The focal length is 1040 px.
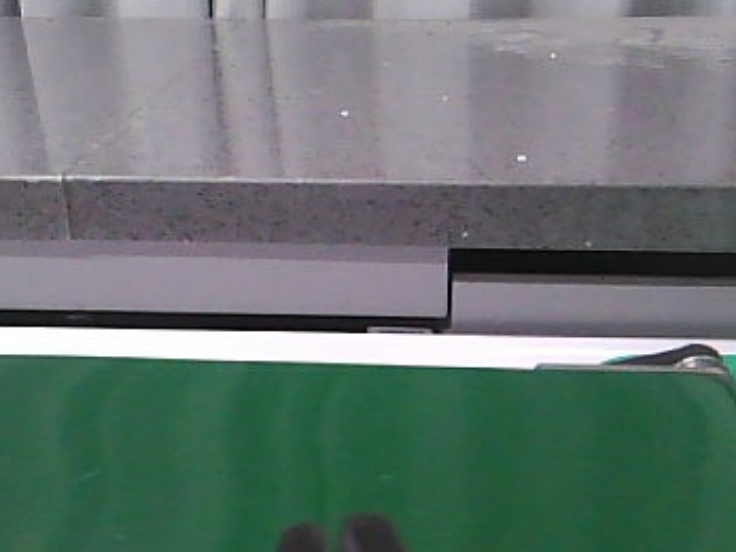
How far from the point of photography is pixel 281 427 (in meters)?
0.389

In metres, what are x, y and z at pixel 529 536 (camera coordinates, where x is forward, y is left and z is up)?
(0.327, -0.050, -0.081)

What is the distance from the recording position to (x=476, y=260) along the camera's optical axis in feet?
2.065

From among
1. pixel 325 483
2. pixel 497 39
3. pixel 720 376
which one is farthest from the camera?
pixel 497 39

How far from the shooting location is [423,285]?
628 mm

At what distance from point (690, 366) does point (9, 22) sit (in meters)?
0.954

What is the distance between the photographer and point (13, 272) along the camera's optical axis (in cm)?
63.0

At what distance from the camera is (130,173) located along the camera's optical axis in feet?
1.992

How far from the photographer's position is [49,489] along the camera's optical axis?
350mm

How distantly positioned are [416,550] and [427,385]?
0.352ft

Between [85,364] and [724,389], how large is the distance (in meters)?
0.260

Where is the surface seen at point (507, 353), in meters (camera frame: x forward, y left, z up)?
(0.608, -0.081, -0.045)

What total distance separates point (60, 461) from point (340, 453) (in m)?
0.100

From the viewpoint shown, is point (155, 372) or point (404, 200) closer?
point (155, 372)

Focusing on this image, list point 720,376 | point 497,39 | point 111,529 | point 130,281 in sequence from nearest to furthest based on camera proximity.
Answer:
1. point 111,529
2. point 720,376
3. point 130,281
4. point 497,39

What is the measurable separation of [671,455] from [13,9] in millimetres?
1093

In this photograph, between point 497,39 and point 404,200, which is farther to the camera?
point 497,39

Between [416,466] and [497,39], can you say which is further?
[497,39]

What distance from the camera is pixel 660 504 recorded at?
34.5cm

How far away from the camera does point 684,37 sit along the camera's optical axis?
41.08 inches

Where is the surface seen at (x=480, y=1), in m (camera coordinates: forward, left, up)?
(1.201, -0.126, 0.309)

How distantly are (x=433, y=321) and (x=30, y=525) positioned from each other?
348 millimetres

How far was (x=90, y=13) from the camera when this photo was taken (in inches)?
49.05
